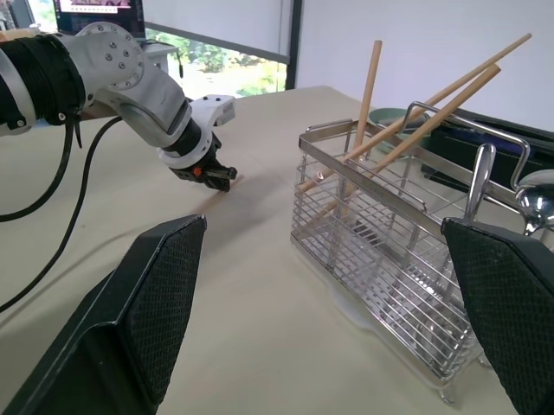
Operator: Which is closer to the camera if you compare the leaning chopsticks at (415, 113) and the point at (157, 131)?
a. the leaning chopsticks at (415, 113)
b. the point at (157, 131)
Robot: a.
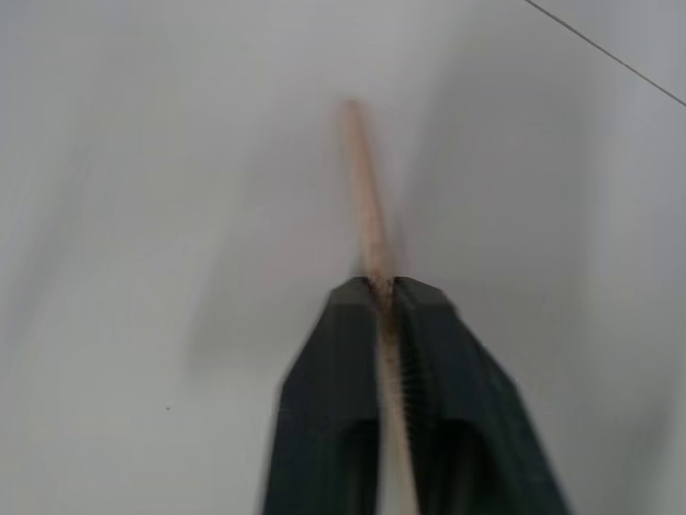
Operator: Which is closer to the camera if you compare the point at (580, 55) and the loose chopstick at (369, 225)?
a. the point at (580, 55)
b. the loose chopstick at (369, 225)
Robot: b.
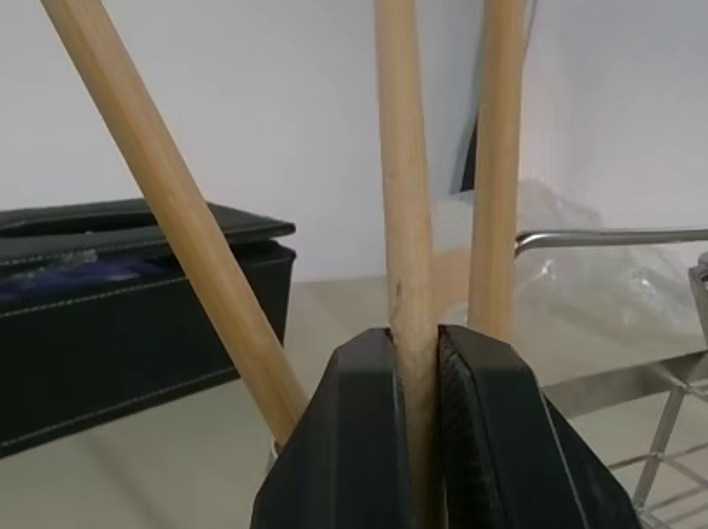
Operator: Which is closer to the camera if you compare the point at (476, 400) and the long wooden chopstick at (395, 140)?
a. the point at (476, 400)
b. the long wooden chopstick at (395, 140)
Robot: a.
